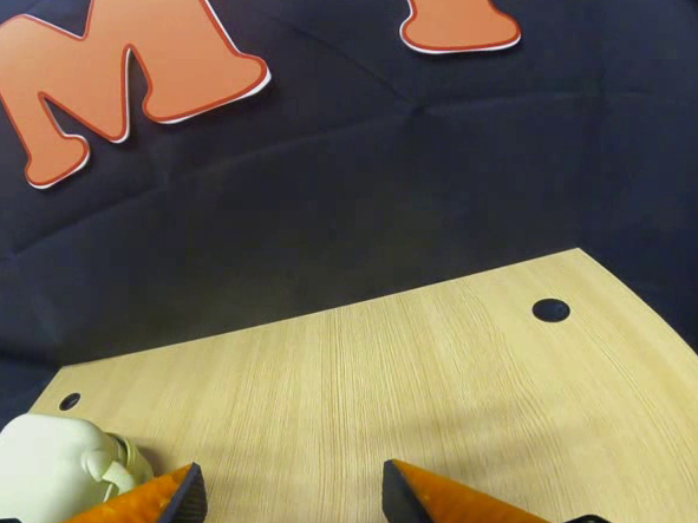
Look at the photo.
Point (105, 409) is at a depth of 48 cm.
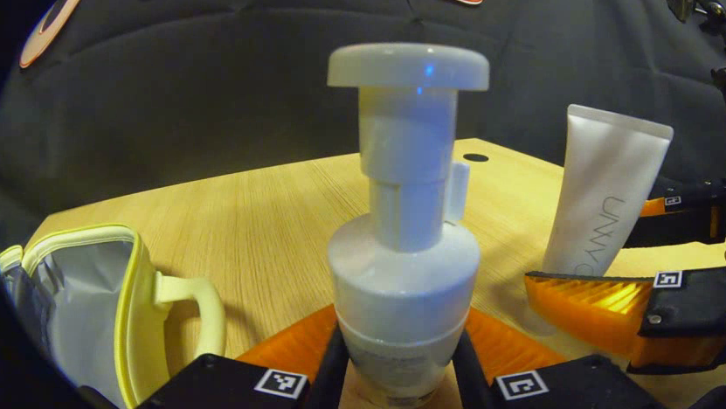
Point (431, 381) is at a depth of 10 cm.
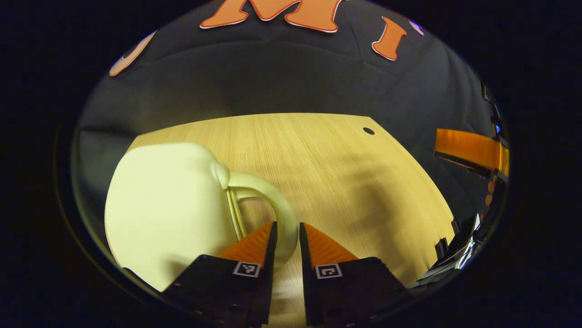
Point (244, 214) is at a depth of 26 cm.
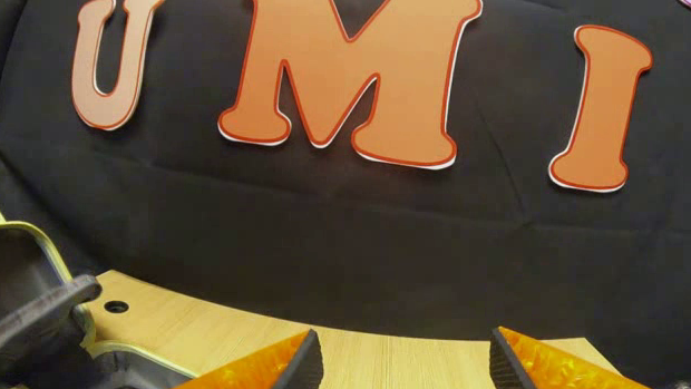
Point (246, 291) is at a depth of 62 cm.
